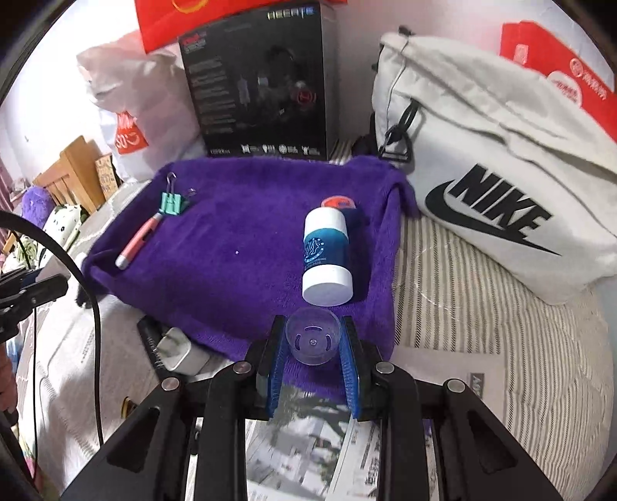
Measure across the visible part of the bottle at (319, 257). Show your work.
True size ≈ 3.2 cm
Opposite edges: (304, 257), (348, 257)
Size in the image = 348 − 304 = 44 px
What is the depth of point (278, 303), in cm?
18.4
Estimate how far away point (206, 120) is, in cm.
29.8
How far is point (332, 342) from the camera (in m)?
0.125
